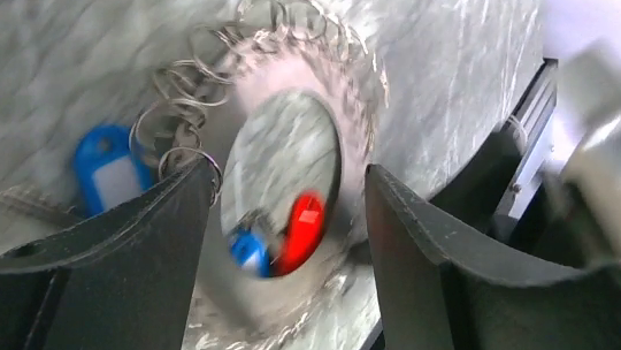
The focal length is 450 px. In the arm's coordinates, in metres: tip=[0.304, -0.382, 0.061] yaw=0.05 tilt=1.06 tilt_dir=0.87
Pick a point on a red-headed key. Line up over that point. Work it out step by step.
Red-headed key: at (304, 231)
Spot straight below the gripper: (205, 148)
Error right in the image ≈ 0.058 m
Error up in the image ≈ -0.056 m
Image right, in the arm's axes = (cos(yaw), sin(yaw)) = (cos(0.05), sin(0.05)) = (0.999, 0.050)
Image up, in the arm's axes = (-sin(yaw), cos(yaw)) = (-0.050, 0.999)
Move = error right × image right + error up × image up = 0.058 × (0.999, 0.050) + (-0.056) × (-0.050, 0.999) = (0.061, -0.053) m
Target = tip + move = (0.304, -0.382) + (0.061, -0.053) = (0.365, -0.435) m
Length of the move = √(0.061² + (-0.053)²) = 0.081 m
Lined up before the move (within 0.02 m)? 0.081 ≥ 0.02, so no
